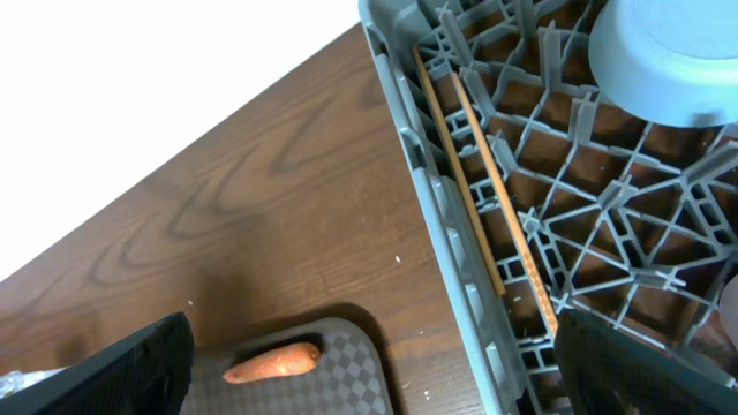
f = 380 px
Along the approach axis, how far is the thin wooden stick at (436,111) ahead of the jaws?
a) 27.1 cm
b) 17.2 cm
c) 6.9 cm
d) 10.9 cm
a) 27.1 cm
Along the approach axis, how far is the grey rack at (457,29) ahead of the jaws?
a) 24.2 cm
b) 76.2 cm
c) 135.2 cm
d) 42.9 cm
a) 24.2 cm
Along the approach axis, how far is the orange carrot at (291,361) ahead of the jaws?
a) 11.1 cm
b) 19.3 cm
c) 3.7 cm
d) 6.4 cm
b) 19.3 cm
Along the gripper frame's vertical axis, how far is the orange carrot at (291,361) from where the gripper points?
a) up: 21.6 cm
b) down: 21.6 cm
b) down: 21.6 cm
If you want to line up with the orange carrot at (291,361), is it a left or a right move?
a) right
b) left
b) left
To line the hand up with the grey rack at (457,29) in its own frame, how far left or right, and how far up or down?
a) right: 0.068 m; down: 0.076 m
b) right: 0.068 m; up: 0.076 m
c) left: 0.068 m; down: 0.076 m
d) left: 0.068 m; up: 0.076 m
b) right: 0.068 m; up: 0.076 m
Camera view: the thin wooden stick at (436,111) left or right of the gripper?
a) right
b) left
a) right
